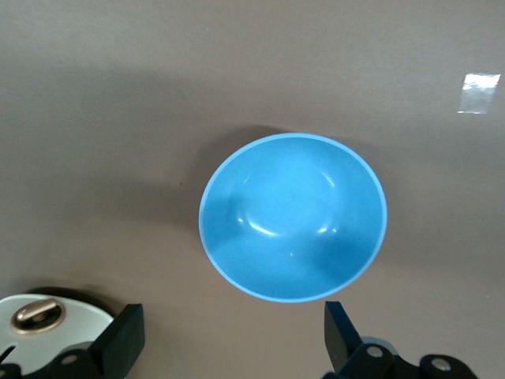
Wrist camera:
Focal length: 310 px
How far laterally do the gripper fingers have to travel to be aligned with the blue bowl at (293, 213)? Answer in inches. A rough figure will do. 2 inches right
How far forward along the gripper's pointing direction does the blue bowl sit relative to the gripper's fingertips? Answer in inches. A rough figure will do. 4 inches
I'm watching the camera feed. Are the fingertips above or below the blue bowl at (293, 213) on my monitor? below
